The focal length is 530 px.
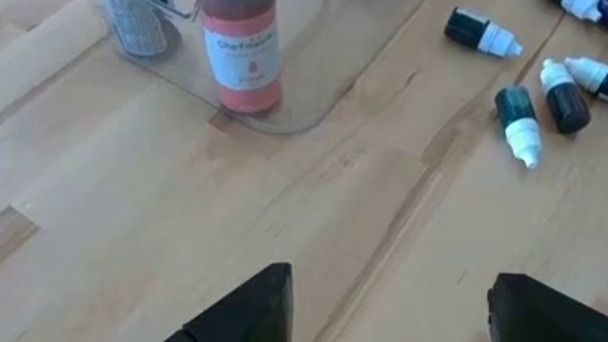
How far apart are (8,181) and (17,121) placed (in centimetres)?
3.9

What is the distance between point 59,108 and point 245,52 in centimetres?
11.9

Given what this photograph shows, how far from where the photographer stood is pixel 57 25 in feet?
1.11

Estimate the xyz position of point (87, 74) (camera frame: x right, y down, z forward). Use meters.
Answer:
(-0.124, -0.056, 0.318)

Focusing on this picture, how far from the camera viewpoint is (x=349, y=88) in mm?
311

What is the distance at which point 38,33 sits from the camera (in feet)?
1.10

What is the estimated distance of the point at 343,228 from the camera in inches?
10.31

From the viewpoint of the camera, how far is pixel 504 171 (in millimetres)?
278

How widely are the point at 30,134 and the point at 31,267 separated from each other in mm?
79

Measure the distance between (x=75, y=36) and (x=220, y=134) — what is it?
0.12 metres

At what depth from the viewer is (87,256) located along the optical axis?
0.26 meters

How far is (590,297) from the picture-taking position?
239 mm

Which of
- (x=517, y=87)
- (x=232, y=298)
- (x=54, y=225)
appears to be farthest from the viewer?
(x=517, y=87)

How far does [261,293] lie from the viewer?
0.09 m

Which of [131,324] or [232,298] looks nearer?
[232,298]

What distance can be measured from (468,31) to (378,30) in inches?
2.20

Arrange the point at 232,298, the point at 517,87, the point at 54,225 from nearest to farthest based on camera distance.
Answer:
the point at 232,298, the point at 54,225, the point at 517,87

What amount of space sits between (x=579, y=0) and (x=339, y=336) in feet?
0.87

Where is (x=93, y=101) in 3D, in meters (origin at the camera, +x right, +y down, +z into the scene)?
(-0.116, -0.038, 0.307)

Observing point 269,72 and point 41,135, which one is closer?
point 269,72

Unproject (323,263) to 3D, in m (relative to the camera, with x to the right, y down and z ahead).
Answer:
(0.010, 0.044, 0.252)

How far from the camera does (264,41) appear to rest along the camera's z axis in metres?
0.26
